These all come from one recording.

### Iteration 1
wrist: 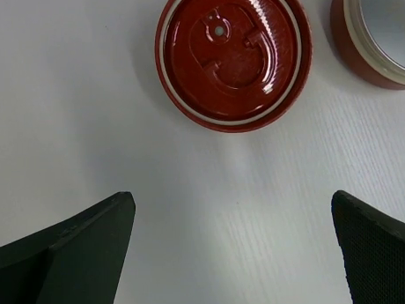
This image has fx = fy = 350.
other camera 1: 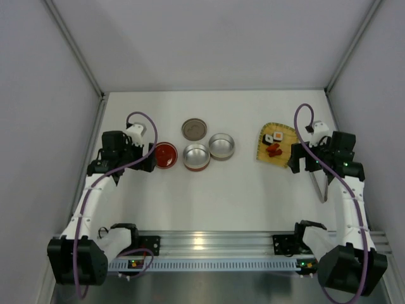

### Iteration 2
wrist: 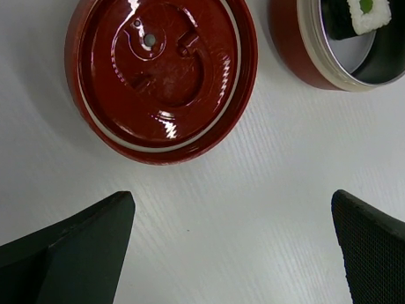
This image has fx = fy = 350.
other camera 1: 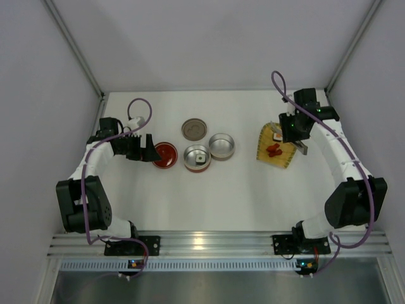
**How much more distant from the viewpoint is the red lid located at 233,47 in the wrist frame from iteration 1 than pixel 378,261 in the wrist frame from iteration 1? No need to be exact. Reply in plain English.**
Something like 159 mm.

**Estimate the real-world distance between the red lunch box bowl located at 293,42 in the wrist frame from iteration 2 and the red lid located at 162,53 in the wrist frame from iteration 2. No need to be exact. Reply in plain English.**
roughly 87 mm

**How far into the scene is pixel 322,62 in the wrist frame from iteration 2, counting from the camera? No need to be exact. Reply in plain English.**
The depth is 219 mm.

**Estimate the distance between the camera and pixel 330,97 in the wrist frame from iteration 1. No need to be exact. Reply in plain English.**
276 mm or so.

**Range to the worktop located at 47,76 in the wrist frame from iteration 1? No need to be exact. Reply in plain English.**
It's roughly 275 mm from the lens.

